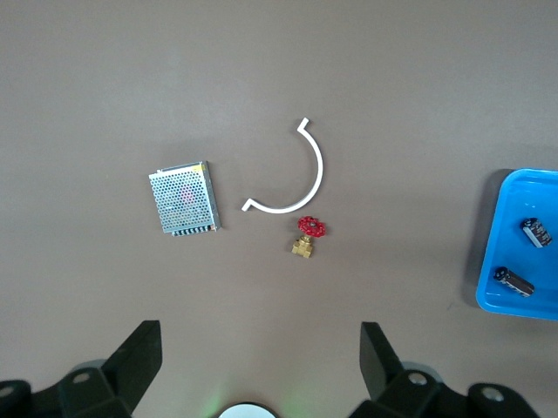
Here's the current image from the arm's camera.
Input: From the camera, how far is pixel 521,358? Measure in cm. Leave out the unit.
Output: 65.6
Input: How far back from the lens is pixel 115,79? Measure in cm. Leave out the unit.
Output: 60.8
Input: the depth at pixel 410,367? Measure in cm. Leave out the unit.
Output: 67.7
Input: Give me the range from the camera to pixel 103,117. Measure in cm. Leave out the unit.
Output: 62.3
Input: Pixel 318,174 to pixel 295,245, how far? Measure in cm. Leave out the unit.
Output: 13.7
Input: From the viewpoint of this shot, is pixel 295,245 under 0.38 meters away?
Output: No
